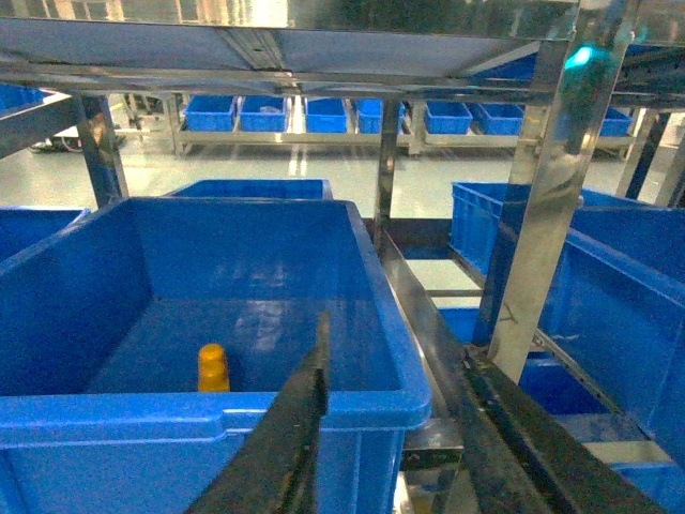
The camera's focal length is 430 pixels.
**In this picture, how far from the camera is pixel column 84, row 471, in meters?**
0.236 meters

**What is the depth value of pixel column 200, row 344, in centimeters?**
59.5 centimeters

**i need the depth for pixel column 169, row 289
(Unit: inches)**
27.7 inches

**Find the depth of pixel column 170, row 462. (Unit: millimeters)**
237 millimeters

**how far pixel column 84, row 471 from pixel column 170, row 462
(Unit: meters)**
0.048 meters

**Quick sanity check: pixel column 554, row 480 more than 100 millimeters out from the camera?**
no

